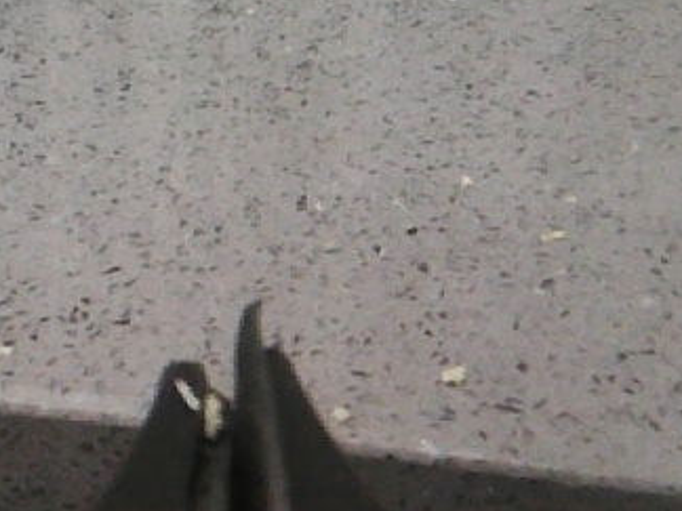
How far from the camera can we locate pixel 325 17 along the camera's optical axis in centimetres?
28.2

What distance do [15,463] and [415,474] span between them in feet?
0.222

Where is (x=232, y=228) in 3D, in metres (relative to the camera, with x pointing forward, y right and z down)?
(0.211, -0.022, -0.005)

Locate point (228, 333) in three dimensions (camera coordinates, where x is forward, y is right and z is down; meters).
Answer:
(0.189, -0.020, 0.014)

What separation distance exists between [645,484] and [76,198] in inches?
4.66

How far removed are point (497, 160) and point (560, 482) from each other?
8.5 centimetres

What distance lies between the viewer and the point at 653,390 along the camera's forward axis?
0.625 ft

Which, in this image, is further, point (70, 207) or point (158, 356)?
point (70, 207)

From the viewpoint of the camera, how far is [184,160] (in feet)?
0.744

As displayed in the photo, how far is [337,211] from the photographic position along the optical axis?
21.9 centimetres

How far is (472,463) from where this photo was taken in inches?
6.87

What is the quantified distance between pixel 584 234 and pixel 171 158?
0.088m

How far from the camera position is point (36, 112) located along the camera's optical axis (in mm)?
235

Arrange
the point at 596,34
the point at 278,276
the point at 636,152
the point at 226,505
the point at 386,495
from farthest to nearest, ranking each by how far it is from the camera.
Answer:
1. the point at 596,34
2. the point at 636,152
3. the point at 278,276
4. the point at 386,495
5. the point at 226,505

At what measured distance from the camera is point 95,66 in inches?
9.94

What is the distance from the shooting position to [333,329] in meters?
0.193

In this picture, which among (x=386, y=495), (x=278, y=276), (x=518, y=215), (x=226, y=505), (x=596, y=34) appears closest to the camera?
(x=226, y=505)

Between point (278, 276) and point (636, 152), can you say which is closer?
point (278, 276)

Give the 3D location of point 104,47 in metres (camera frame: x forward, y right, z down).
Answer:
(0.260, -0.061, -0.054)

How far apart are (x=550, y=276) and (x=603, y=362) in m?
0.023

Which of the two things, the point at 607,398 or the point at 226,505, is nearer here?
the point at 226,505

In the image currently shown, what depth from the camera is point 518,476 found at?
175 millimetres
